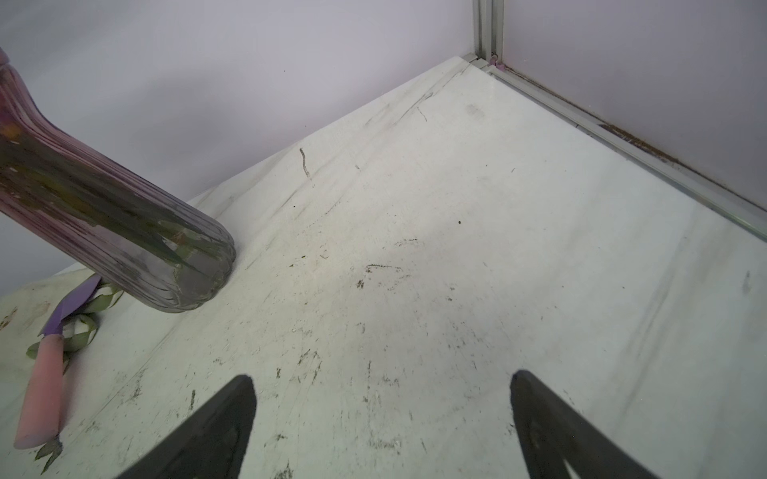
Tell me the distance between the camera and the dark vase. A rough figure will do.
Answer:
It's about 0.23 m away.
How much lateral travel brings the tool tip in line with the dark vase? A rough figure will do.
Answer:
Roughly 0.21 m left for the dark vase.
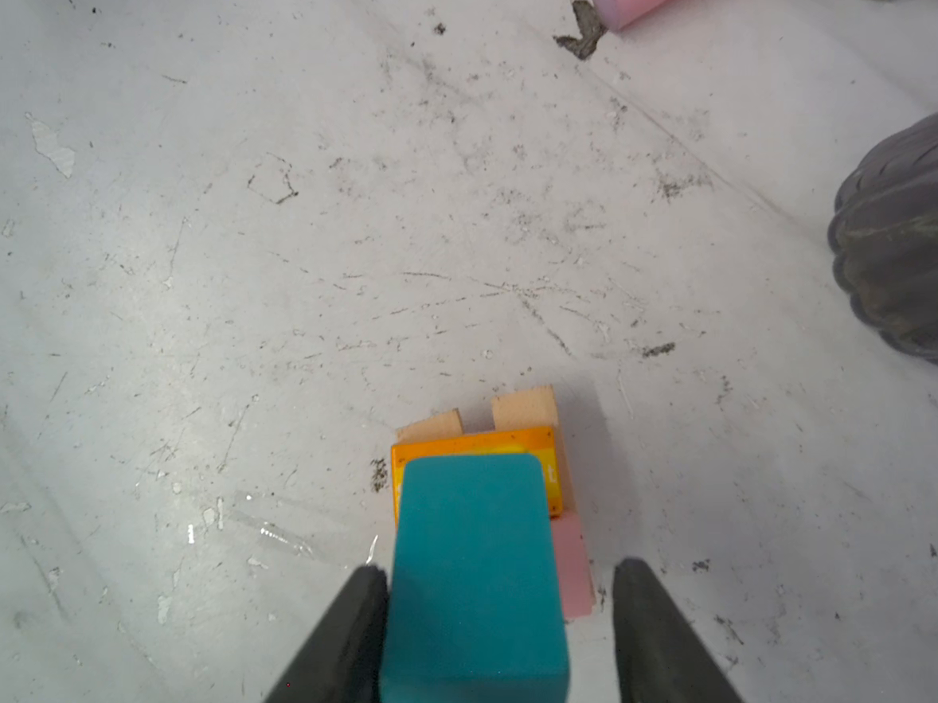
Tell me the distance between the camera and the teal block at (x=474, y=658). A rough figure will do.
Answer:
It's about 0.08 m away.
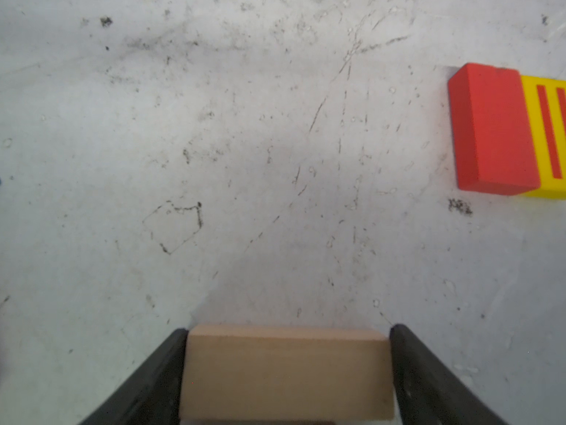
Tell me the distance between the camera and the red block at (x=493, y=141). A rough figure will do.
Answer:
It's about 0.12 m away.
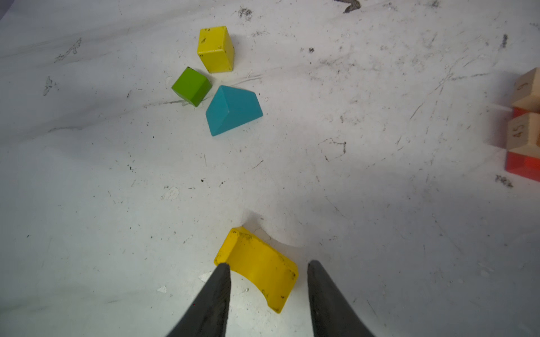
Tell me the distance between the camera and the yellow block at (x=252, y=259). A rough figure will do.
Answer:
It's about 0.15 m away.
